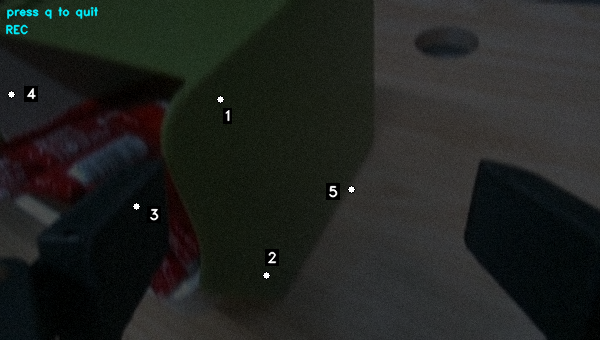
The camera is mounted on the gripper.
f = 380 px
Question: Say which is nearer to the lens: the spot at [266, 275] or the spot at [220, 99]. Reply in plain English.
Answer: The spot at [220, 99] sits closer.

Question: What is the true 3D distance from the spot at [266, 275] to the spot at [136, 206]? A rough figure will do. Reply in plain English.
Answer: Roughly 4 inches.

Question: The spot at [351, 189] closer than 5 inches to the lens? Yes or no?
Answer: No

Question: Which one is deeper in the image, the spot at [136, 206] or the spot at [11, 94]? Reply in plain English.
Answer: I think the spot at [11, 94].

